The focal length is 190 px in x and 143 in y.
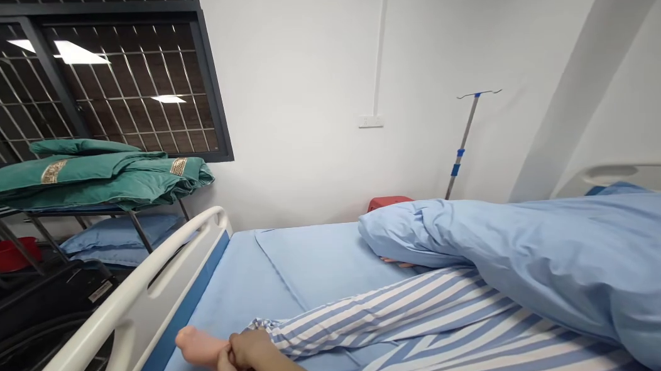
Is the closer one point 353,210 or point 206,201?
point 206,201

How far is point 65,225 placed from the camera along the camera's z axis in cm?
106.2

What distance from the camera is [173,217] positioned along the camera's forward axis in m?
1.236

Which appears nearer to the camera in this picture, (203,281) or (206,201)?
(203,281)

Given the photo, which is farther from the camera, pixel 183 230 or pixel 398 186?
pixel 398 186

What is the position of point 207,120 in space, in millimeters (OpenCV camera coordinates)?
(-1202, -849, 1793)

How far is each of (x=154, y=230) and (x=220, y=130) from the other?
94.9cm

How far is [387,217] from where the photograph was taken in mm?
760

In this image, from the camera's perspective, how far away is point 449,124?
1475mm

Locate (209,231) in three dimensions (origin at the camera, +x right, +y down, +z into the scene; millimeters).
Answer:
(-474, 238, 675)

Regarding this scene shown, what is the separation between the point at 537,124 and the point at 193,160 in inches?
77.80

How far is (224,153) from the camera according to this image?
128.4cm

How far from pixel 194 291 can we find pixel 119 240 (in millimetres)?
955

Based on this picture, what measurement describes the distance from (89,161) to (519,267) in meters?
1.541

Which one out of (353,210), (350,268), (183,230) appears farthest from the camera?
(353,210)

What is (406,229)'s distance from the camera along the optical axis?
0.690m

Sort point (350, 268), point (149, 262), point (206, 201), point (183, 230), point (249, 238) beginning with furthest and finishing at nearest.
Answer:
point (206, 201) > point (249, 238) > point (350, 268) > point (183, 230) > point (149, 262)

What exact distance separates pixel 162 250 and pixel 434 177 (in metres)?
1.757

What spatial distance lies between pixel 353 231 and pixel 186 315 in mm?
809

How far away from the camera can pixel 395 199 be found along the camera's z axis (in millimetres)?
1532

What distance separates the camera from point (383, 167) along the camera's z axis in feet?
5.706

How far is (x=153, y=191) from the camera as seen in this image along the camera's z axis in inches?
29.69

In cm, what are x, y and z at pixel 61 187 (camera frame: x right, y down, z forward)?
(-127.1, 0.4, 70.0)
